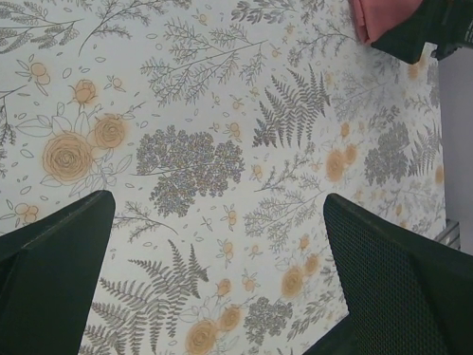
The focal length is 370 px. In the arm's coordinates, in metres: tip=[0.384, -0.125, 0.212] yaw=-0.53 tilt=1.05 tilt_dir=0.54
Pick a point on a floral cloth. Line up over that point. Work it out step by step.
Floral cloth: at (179, 68)
Where the gripper would land: (64, 175)
Error right in the picture ≈ 0.106 m
Error up in the picture ≈ 0.099 m
Picture right, in the arm's axes = (cos(yaw), sin(yaw)) = (cos(-0.53), sin(-0.53)) = (0.863, -0.506)
Picture up, in the arm's axes = (-sin(yaw), cos(yaw)) = (0.506, 0.863)
Move = error right × picture right + error up × picture up = 0.106 × (0.863, -0.506) + 0.099 × (0.506, 0.863) = (0.142, 0.032) m
New position = tip + move = (0.384, -0.125) + (0.142, 0.032) = (0.526, -0.093) m
Distance to move = √(0.142² + 0.032²) = 0.146 m
Lined up before moving (within 0.02 m)? 0.146 ≥ 0.02, so no
